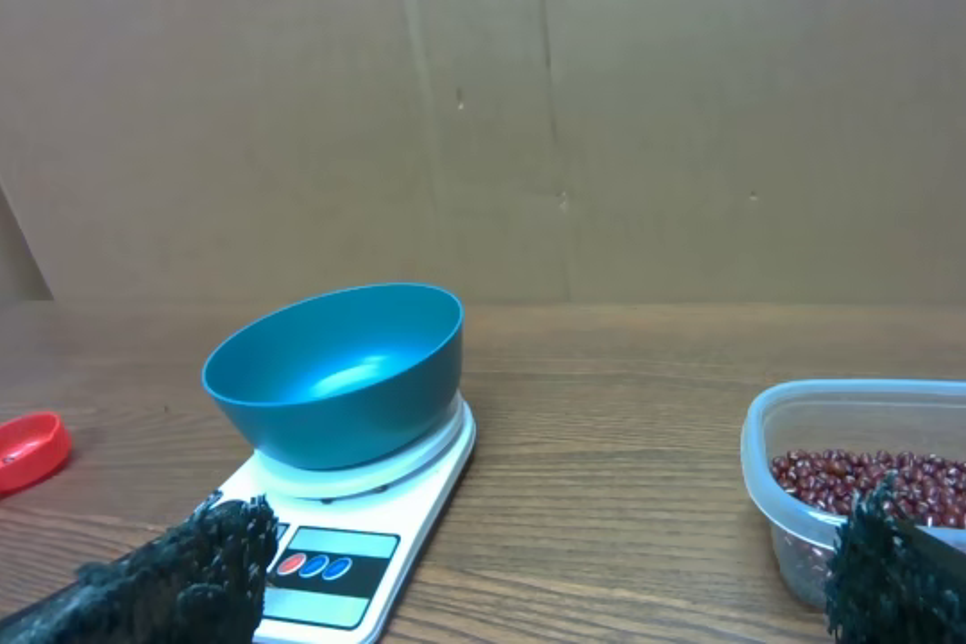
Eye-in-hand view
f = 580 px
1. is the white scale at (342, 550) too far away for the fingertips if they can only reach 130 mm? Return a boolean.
true
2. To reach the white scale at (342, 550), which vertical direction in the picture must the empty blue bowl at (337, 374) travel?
down
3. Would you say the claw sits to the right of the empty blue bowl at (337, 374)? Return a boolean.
true
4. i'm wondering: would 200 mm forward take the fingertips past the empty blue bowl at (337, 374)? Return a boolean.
false
